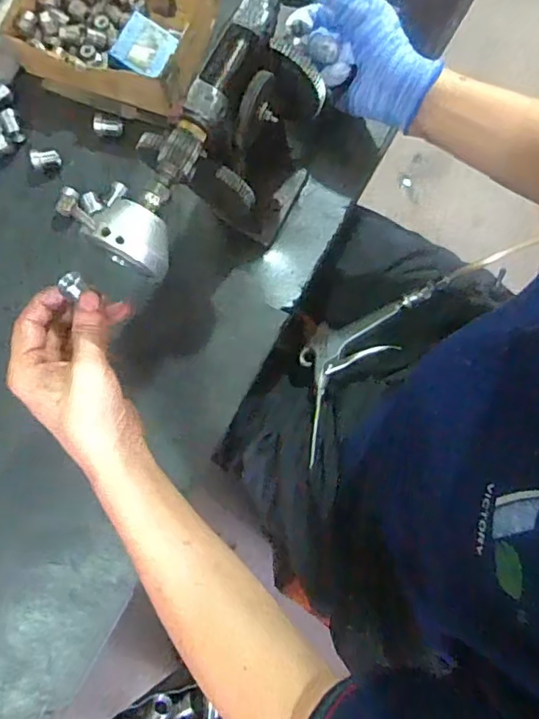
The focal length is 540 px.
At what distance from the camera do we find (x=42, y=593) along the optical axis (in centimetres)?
43.9

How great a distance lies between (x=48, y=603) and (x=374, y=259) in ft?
1.49

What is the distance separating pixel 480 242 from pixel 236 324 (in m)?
0.86

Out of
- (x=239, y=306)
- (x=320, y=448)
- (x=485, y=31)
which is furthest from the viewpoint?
(x=485, y=31)

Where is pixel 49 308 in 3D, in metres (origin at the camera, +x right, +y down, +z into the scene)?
(-0.147, -0.034, 0.361)

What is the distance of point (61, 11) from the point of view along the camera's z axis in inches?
20.13

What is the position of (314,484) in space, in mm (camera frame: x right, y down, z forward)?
(46, 126, 544)

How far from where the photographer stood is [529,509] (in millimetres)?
223

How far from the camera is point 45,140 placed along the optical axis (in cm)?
51.1

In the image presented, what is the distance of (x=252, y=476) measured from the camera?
574 millimetres

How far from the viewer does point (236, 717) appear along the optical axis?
1.051 feet

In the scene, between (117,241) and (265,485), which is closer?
(117,241)

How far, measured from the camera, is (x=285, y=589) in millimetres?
679

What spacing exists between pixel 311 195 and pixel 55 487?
13.38 inches

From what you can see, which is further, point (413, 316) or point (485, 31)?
point (485, 31)

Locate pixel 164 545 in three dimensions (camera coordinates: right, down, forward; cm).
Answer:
(-6.4, 11.4, 33.0)

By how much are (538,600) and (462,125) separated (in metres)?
0.38

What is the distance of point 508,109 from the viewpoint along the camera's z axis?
0.44 meters

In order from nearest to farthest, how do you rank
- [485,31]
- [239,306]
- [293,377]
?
[239,306]
[293,377]
[485,31]

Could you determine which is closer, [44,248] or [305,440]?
[44,248]

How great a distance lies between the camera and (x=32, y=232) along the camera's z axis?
0.49 m

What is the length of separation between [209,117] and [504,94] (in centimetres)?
25.9

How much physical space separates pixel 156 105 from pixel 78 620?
0.45 meters
